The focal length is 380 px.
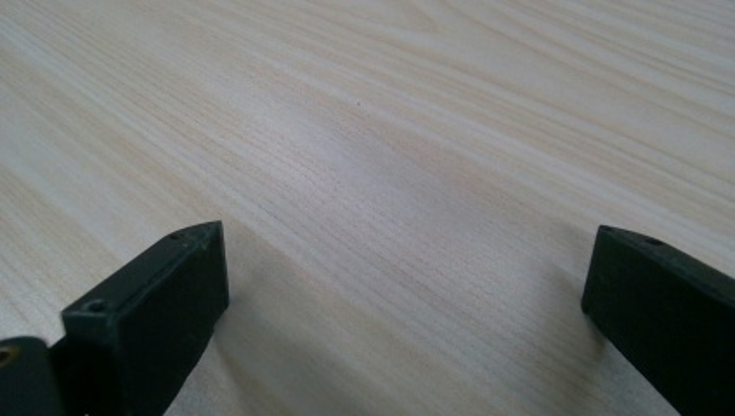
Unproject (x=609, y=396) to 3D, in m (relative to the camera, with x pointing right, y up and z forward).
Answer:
(0.057, -0.044, 0.088)

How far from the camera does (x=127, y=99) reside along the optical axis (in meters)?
0.13

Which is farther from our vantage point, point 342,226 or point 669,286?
point 342,226

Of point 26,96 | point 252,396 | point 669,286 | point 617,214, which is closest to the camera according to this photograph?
point 669,286

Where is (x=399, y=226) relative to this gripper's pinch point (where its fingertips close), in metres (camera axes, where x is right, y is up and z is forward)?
(0.000, 0.001, -0.004)

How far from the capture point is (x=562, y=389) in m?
0.09

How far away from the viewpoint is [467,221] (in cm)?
10.9

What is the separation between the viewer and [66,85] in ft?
0.44

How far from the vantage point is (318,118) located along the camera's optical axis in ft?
0.41

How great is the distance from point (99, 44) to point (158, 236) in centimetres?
9.1

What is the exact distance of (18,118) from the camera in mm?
126

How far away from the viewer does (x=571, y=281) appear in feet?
0.33

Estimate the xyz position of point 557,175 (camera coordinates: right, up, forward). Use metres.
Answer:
(0.059, 0.010, 0.116)

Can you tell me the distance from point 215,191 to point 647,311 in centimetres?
11.0

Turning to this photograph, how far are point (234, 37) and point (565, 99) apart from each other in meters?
0.12

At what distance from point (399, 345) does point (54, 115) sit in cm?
13.6

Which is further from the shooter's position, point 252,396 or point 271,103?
point 271,103

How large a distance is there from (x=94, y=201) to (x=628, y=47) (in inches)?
7.55

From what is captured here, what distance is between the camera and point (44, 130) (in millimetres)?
124

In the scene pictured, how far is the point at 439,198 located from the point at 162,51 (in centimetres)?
11.7

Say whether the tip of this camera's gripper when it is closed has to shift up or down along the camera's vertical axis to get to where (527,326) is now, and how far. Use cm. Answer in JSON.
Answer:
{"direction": "down", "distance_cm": 2.4}

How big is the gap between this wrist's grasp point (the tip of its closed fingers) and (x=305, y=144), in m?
0.04

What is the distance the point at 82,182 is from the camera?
0.377ft

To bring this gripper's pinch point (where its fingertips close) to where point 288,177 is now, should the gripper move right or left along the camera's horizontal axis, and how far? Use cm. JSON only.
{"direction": "left", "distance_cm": 3.3}

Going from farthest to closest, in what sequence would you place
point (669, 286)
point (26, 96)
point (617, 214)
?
1. point (26, 96)
2. point (617, 214)
3. point (669, 286)

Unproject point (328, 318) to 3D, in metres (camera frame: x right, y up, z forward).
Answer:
(-0.010, -0.028, 0.096)

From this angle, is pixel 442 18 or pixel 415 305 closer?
pixel 415 305
